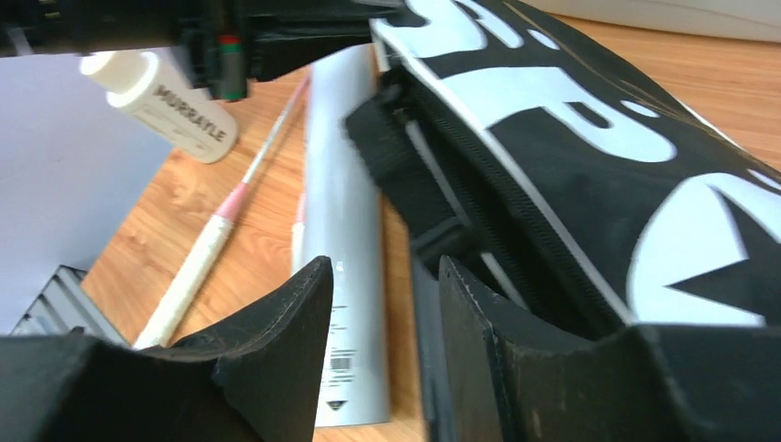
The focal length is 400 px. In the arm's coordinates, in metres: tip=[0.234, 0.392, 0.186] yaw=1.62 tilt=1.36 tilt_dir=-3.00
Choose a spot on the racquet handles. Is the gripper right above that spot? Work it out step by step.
Racquet handles: pixel (207, 250)
Going straight down, the gripper lands at: (474, 339)
Error right in the picture ~ -0.262 m
Error up in the picture ~ 0.105 m
Picture right, in the arm's axes = (cos(yaw), sin(yaw)) = (cos(1.62), sin(1.62)) = (-0.049, 0.999)
Picture up, in the arm's axes = (-sin(yaw), cos(yaw)) = (-0.999, -0.049)
Move = error right * picture right + error up * picture up = -0.262 * (-0.049, 0.999) + 0.105 * (-0.999, -0.049) = (-0.092, -0.267) m
Target = tip + move = (0.234, 0.392) + (-0.092, -0.267) = (0.142, 0.125) m
Length of the move = sqrt((-0.092)**2 + (-0.267)**2) = 0.282 m
Lined up (within 0.02 m)? 0.282 >= 0.02, so no
